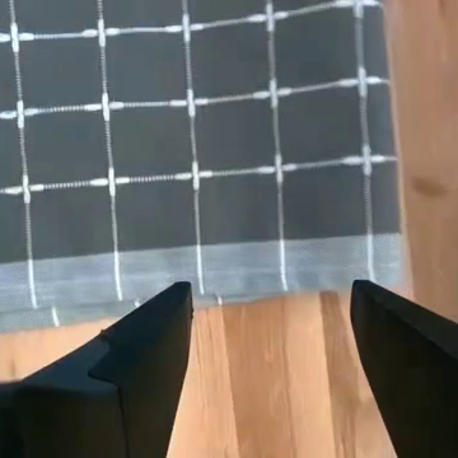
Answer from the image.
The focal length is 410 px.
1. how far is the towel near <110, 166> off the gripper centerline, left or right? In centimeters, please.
6.4 centimetres to the left.
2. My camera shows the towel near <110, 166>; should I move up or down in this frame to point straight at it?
Up.
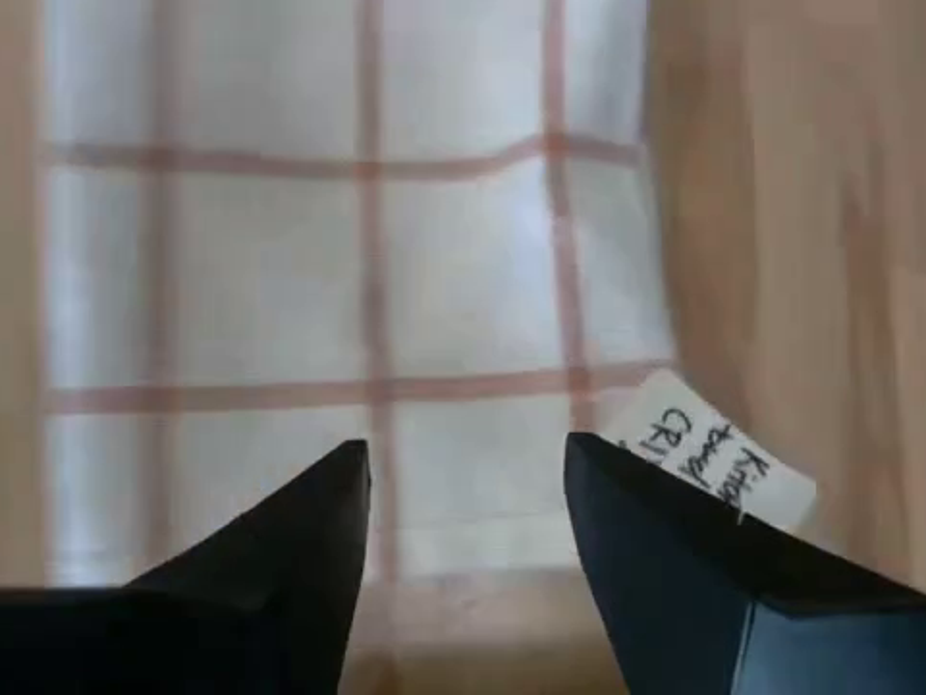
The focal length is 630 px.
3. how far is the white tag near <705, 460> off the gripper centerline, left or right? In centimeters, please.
7.4 centimetres to the right.
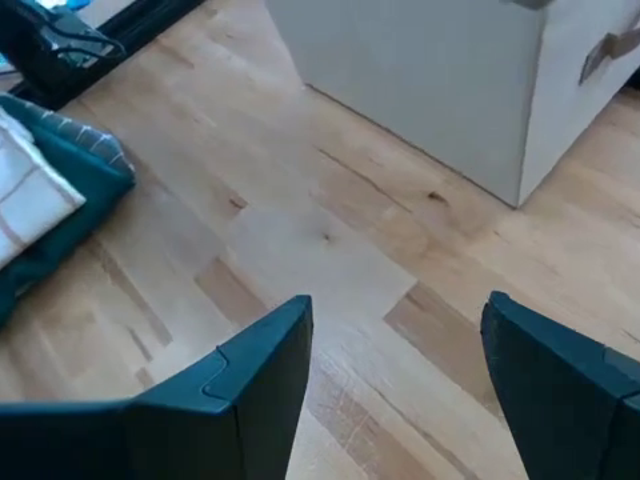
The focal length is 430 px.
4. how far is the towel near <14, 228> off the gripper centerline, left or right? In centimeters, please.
33.0 centimetres to the left.
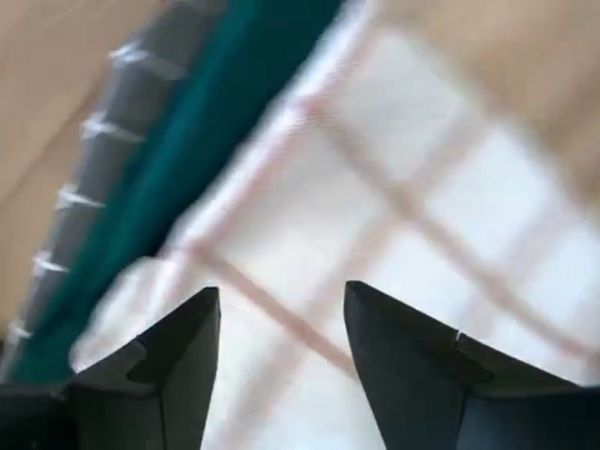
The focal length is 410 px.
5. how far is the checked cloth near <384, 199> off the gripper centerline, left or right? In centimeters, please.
7.3 centimetres to the right.
